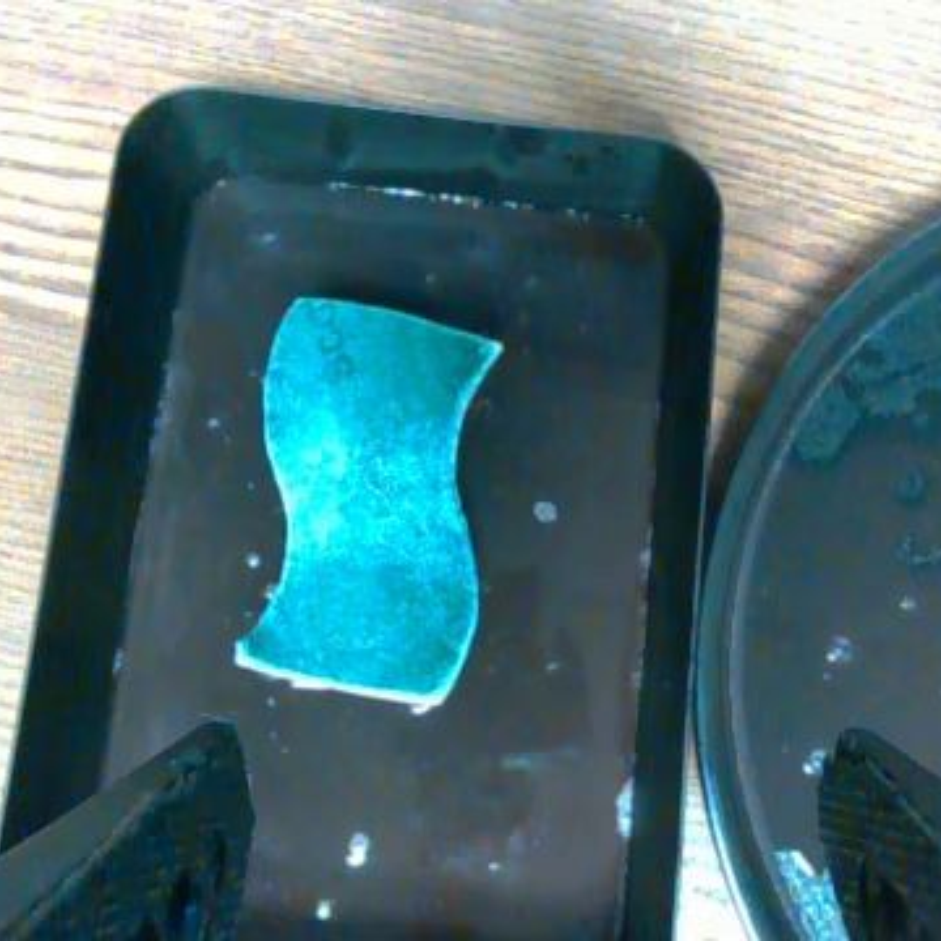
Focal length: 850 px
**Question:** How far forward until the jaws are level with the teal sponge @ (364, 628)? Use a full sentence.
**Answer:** Counting only the direction the gripper points, the teal sponge @ (364, 628) is ahead of the jaw tips by 13.3 cm.

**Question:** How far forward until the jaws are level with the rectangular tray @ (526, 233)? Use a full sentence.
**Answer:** Counting only the direction the gripper points, the rectangular tray @ (526, 233) is ahead of the jaw tips by 23.5 cm.

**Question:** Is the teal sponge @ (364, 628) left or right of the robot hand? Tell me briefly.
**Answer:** Measured against the claw, the teal sponge @ (364, 628) lies left.

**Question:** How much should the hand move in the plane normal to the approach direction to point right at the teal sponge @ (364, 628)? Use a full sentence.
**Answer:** The gripper should go 5.0 cm to the left and 7.9 cm down.

